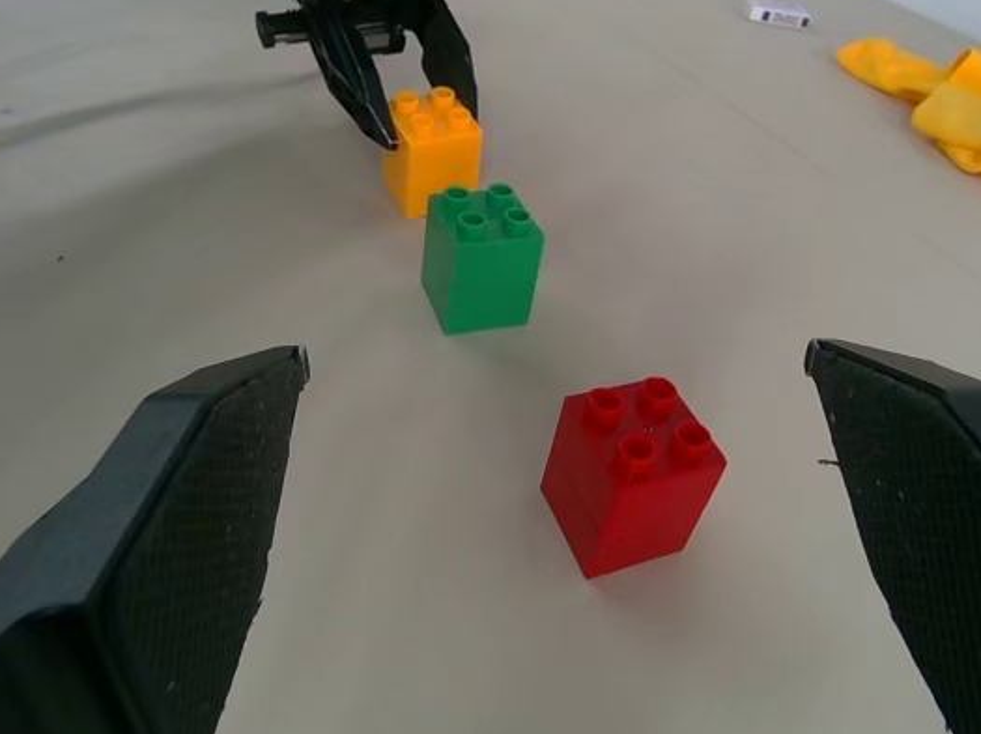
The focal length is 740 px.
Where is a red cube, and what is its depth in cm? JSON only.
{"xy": [636, 467], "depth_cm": 17.3}
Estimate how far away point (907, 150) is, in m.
0.458
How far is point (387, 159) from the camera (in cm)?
31.2
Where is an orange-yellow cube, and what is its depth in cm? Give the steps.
Position in the image: (436, 157)
Edge pixels: (385, 153), (481, 153)
Size in pixels = 481 − 385 = 96 px
Physical size ≈ 4.0 cm
Distance from the camera = focal length × physical size / size in pixels = 740 × 4.0 / 96 = 30.8 cm
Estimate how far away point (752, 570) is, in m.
0.201
